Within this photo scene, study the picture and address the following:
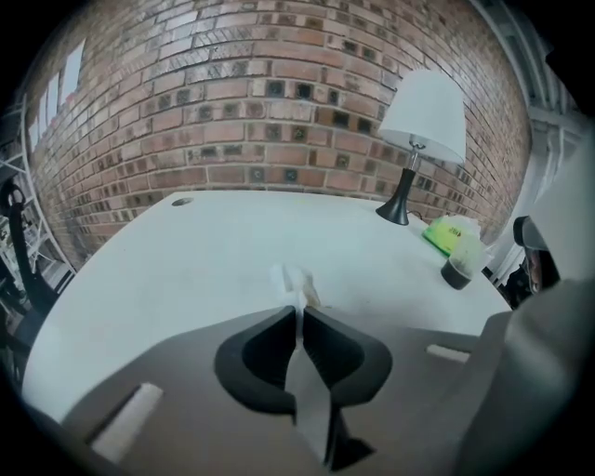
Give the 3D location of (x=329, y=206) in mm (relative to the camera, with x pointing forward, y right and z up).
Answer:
(346, 83, 76)

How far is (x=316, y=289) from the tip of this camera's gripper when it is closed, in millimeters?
36

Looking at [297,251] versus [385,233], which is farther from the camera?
[385,233]

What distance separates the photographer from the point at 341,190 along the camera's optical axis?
444mm

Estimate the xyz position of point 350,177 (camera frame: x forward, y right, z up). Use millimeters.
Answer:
(421, 176, 195)

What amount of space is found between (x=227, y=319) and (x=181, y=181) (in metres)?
0.462

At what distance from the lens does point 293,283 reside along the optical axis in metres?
0.138

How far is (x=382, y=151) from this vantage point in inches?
14.72

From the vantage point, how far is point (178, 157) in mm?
314

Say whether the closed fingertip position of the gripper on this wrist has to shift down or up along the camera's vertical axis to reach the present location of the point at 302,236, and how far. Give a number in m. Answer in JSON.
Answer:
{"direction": "up", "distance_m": 0.054}

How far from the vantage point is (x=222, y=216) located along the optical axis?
0.842 feet

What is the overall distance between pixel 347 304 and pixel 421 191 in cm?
64.4

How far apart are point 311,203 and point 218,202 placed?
235 millimetres

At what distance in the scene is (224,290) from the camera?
130mm

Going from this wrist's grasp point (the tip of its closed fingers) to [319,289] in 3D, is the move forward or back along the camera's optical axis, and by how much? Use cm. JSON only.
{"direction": "forward", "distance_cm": 3.3}

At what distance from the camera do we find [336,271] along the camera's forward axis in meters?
0.166

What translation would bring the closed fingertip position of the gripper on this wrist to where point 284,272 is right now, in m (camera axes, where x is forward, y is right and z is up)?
(0.036, -0.022, 0.015)

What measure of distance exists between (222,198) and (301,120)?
0.298 m

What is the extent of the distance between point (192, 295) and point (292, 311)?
0.104 metres

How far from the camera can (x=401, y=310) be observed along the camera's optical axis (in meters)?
0.122

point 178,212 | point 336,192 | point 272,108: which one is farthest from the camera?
point 336,192

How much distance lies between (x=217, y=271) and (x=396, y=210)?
15.70 inches

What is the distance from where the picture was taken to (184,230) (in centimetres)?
20.6

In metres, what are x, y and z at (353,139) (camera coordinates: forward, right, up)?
(0.353, 0.170, 0.290)

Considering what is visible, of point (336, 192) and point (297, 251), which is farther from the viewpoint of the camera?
point (336, 192)

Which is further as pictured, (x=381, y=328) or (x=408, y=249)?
(x=408, y=249)

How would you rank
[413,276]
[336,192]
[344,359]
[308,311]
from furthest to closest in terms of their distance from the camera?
[336,192] > [413,276] > [308,311] > [344,359]
